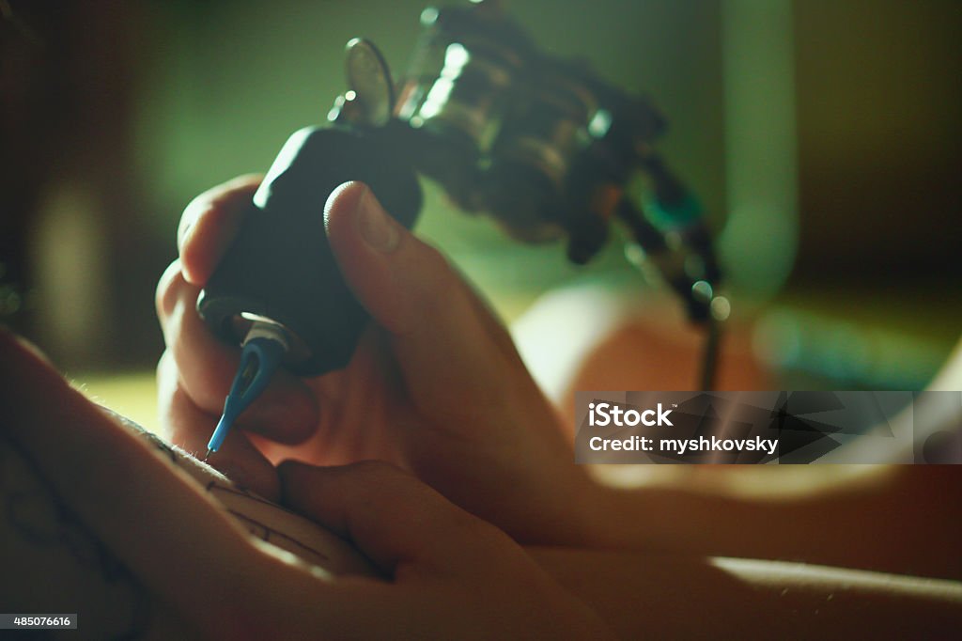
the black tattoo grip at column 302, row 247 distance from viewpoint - 19 cm
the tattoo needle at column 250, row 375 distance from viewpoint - 19 cm
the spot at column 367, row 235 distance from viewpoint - 19 cm
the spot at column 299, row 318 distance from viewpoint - 19 cm
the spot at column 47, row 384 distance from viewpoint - 14 cm
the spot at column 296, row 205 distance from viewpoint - 19 cm
